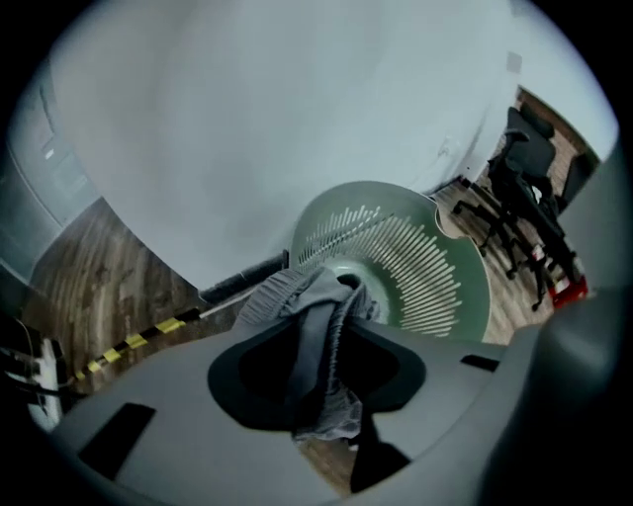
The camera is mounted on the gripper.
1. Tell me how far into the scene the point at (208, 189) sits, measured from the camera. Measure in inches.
7
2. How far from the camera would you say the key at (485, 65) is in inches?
Not in this picture
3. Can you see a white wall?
Yes
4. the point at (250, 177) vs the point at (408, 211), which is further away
point at (408, 211)
